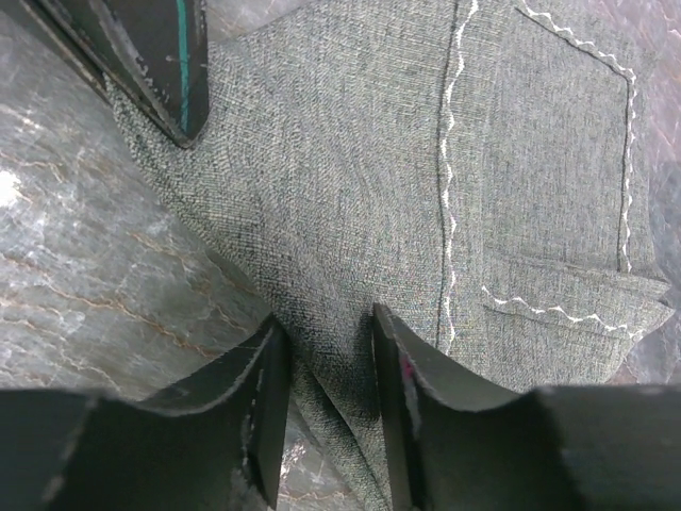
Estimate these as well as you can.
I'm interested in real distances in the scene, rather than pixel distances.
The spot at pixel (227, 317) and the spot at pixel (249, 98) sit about 7.4 cm from each other.
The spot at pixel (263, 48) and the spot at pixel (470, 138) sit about 9.9 cm from each other.
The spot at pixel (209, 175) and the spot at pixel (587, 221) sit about 23.2 cm from each other.
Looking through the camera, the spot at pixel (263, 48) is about 14.7 cm away.
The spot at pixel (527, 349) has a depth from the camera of 19.6 cm.
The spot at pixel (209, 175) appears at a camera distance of 12.3 cm.
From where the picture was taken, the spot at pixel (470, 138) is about 18.9 cm away.
